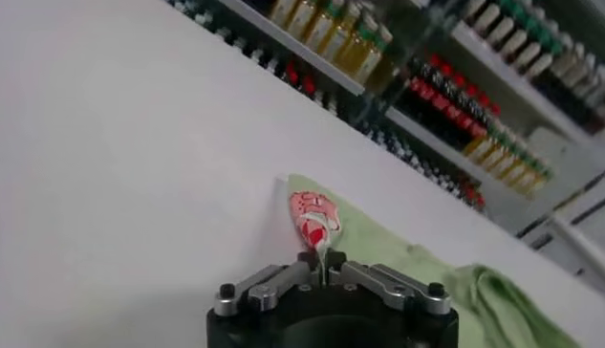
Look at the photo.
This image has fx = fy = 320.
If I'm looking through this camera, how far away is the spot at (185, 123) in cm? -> approximately 28.4 cm
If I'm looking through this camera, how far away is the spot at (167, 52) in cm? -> approximately 34.7 cm
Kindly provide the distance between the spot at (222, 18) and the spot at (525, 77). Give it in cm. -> approximately 121.6 cm
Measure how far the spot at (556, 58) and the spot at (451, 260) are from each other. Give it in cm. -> approximately 122.6 cm
